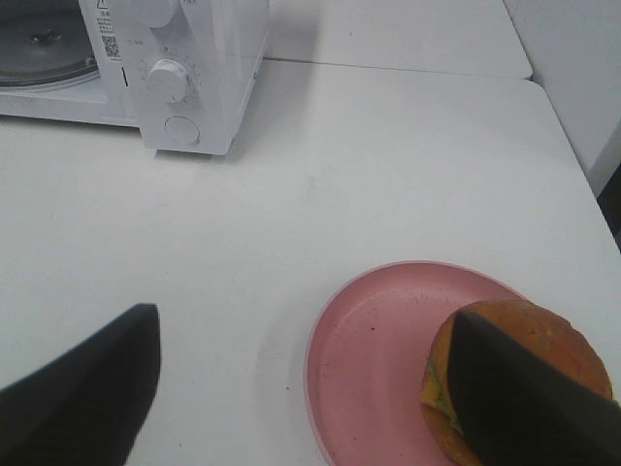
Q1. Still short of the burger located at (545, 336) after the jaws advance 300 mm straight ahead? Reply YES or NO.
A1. NO

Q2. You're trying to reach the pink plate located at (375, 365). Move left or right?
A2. right

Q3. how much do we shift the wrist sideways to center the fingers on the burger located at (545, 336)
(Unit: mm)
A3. right: 139

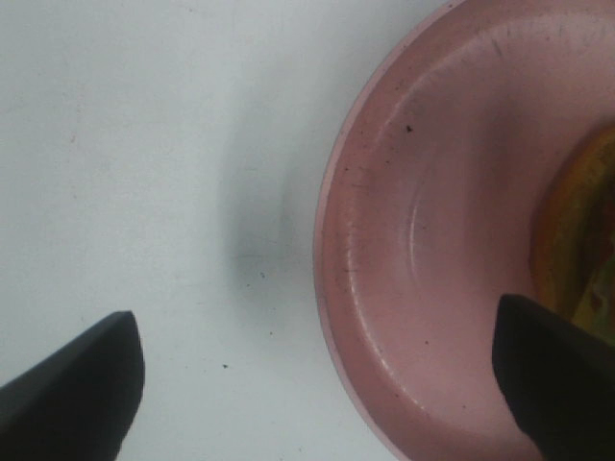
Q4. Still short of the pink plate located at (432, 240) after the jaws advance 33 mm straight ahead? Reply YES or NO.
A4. YES

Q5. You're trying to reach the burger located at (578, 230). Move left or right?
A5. right

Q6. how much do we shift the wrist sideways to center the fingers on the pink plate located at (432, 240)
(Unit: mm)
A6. right: 51

